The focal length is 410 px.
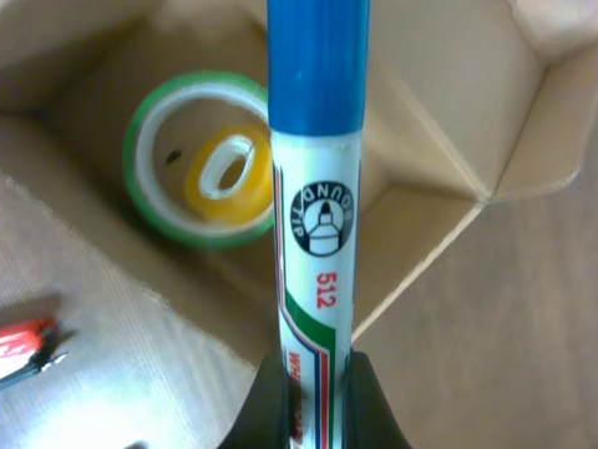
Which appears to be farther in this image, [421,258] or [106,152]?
[106,152]

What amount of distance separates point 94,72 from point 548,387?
0.44m

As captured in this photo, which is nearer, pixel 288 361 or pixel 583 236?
pixel 288 361

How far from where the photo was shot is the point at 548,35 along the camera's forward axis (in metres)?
0.24

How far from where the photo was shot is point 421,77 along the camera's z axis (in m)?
0.18

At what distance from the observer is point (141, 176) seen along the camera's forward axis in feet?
0.70

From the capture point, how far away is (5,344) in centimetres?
25.3

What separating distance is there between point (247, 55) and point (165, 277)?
0.15 m

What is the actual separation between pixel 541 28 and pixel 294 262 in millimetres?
253

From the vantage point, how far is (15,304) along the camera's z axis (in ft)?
0.83

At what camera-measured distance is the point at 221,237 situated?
0.734ft

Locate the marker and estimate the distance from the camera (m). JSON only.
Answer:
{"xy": [315, 187], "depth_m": 0.065}

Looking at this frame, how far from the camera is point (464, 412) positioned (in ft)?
1.12

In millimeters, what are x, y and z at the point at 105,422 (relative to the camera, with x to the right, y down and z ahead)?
(-131, 134, 279)

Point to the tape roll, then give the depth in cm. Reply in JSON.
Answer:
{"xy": [142, 142], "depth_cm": 21.2}

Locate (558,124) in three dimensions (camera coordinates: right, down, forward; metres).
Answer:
(0.135, -0.052, 0.202)

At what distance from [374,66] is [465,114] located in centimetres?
5.3

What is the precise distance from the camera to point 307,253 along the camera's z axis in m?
0.07

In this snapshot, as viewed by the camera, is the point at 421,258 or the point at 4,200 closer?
the point at 421,258
